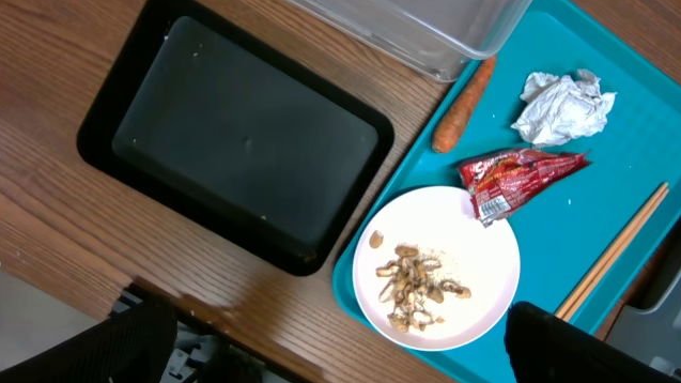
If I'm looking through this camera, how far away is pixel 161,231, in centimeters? About 37.8 cm from the camera.
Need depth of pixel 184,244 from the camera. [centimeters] That's 38.0 cm.
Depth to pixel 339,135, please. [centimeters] It's 37.7 cm away.
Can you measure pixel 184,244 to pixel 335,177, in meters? About 0.181 m apart.
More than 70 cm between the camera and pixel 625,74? no
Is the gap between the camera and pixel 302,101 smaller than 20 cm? no
